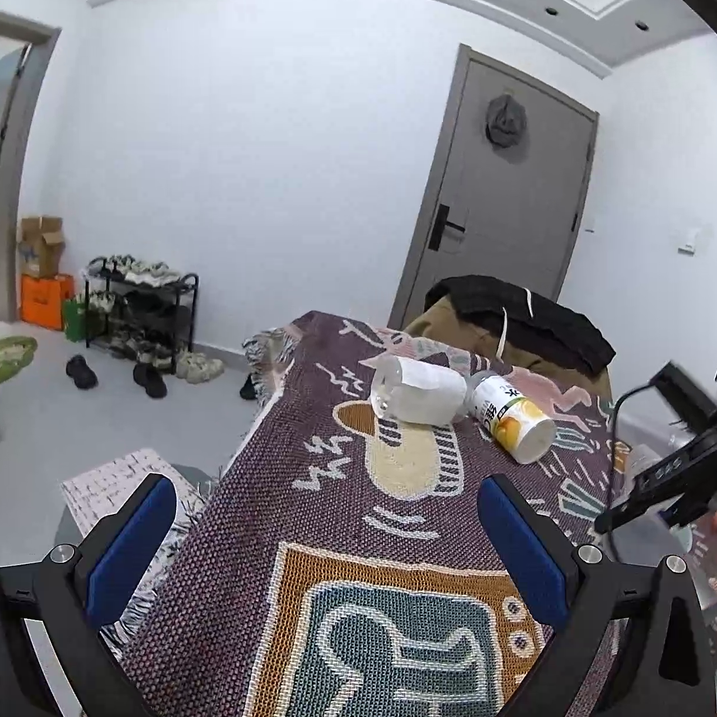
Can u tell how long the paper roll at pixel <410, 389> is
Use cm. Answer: approximately 10.6 cm
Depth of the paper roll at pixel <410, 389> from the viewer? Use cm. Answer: approximately 36.8 cm
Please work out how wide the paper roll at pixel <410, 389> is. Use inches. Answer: approximately 2.6 in
